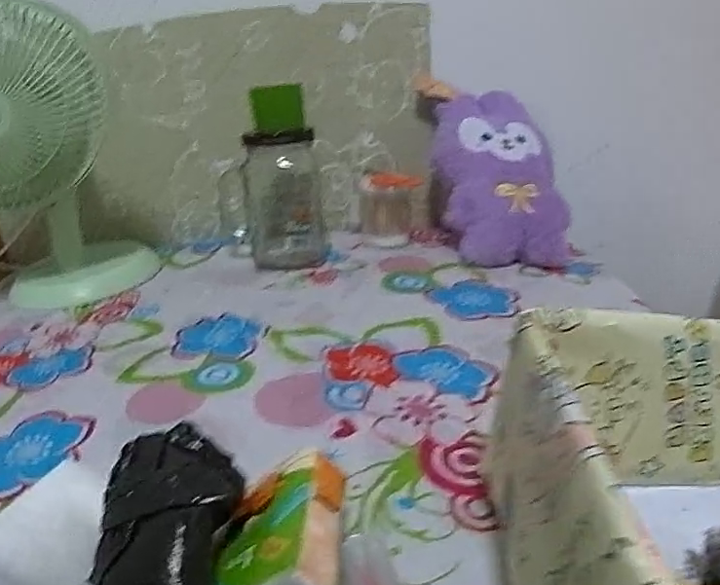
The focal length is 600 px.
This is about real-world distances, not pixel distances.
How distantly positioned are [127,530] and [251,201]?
435 mm

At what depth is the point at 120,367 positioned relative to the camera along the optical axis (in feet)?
1.373

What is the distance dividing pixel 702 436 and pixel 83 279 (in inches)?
21.38

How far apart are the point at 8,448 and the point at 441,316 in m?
0.341

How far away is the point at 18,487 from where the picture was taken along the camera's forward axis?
0.935 ft

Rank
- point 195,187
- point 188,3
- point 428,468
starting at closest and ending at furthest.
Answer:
point 428,468, point 188,3, point 195,187

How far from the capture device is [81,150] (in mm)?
493

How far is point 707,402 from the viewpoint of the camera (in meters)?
0.251

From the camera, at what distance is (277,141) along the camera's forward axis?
56.4cm

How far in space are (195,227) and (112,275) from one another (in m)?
0.171

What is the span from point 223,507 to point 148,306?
36.6cm

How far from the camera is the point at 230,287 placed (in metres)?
0.569

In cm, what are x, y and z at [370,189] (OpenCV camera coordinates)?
(1.4, -11.2, 64.3)

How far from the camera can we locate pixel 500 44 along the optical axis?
682 millimetres

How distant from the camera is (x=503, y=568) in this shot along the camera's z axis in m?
0.237

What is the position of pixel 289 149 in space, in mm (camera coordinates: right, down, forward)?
(-62, -140, 571)

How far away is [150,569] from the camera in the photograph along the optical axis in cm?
18.0

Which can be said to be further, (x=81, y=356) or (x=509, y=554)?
(x=81, y=356)

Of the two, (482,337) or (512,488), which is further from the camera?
(482,337)

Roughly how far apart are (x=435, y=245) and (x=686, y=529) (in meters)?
0.471

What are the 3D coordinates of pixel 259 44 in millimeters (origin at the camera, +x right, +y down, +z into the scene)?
(-100, -297, 661)

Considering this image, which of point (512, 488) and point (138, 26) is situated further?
point (138, 26)

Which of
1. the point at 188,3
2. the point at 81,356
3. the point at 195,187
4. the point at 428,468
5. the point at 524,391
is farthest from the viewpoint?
the point at 195,187
